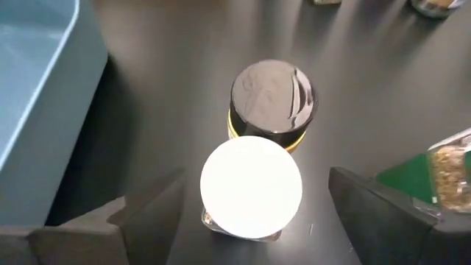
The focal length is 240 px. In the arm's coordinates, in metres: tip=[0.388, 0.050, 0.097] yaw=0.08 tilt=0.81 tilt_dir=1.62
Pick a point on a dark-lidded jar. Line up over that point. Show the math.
Dark-lidded jar: pixel (272, 99)
Where the gripper would land: (259, 176)
Error right in the picture ≈ 0.007 m
Error up in the picture ≈ 0.035 m
Picture right, in the arm's axes = (cos(yaw), sin(yaw)) = (cos(0.08), sin(0.08)) = (0.997, 0.080)
Picture up, in the arm's axes = (-sin(yaw), cos(yaw)) = (-0.080, 0.997)
Move = error right × picture right + error up × picture up = 0.007 × (0.997, 0.080) + 0.035 × (-0.080, 0.997) = (0.004, 0.035) m
Goal = tip + move = (0.388, 0.050) + (0.004, 0.035) = (0.392, 0.085) m
Distance to move = √(0.004² + 0.035²) = 0.035 m
Lined up to begin with (within 0.02 m)? 0.035 ≥ 0.02, so no
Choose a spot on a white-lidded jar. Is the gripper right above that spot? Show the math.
White-lidded jar: pixel (250, 186)
Where the gripper would land: (259, 176)
Error right in the picture ≈ -0.005 m
Error up in the picture ≈ -0.007 m
Picture right, in the arm's axes = (cos(yaw), sin(yaw)) = (cos(0.08), sin(0.08)) = (0.997, 0.080)
Picture up, in the arm's axes = (-sin(yaw), cos(yaw)) = (-0.080, 0.997)
Move = error right × picture right + error up × picture up = -0.005 × (0.997, 0.080) + (-0.007) × (-0.080, 0.997) = (-0.004, -0.007) m
Goal = tip + move = (0.388, 0.050) + (-0.004, -0.007) = (0.384, 0.043) m
Distance to move = √((-0.004)² + (-0.007)²) = 0.008 m
Lined up (within 0.02 m)? 0.008 < 0.02, so yes
